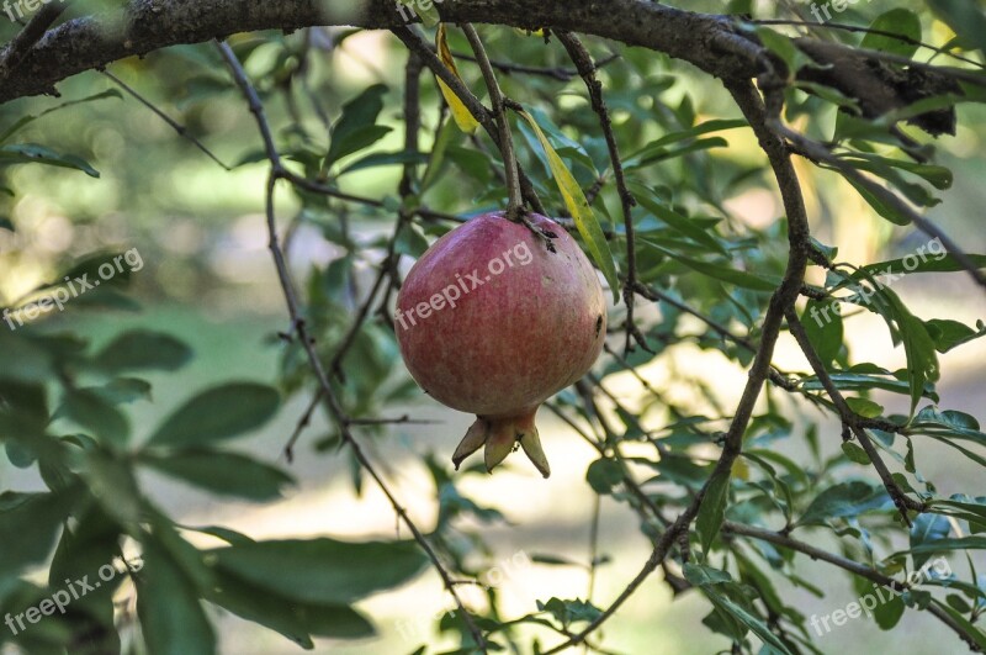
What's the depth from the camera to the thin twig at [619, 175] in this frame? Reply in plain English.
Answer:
In camera coordinates, the thin twig at [619, 175] has a depth of 0.633 m.
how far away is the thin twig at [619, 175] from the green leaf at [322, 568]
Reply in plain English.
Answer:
The distance from the green leaf at [322, 568] to the thin twig at [619, 175] is 0.262 m.
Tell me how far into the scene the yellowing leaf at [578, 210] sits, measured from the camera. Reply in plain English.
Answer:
The estimated depth of the yellowing leaf at [578, 210] from the camera is 0.580 m.
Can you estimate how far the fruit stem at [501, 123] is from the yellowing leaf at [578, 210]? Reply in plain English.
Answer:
A straight line from the yellowing leaf at [578, 210] to the fruit stem at [501, 123] would be 0.045 m long.
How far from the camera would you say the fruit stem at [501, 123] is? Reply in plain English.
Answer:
The distance between the lens and the fruit stem at [501, 123] is 0.582 m.
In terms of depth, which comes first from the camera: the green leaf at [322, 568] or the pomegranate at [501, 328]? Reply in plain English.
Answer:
The green leaf at [322, 568] and the pomegranate at [501, 328] differ in depth, and the closer of them is the green leaf.
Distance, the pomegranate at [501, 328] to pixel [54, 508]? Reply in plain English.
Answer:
The distance of the pomegranate at [501, 328] from pixel [54, 508] is about 0.183 m.
